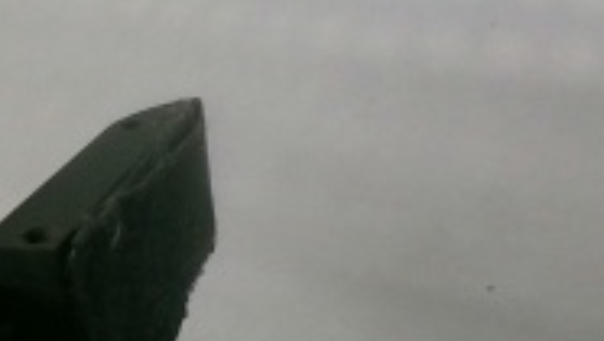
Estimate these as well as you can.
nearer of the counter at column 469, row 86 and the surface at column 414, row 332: the surface at column 414, row 332
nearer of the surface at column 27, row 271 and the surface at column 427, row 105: the surface at column 27, row 271
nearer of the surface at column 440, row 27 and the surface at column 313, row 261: the surface at column 313, row 261
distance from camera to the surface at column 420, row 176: 14 centimetres
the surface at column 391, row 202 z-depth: 14 centimetres
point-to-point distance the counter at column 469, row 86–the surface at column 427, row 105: 1 centimetre
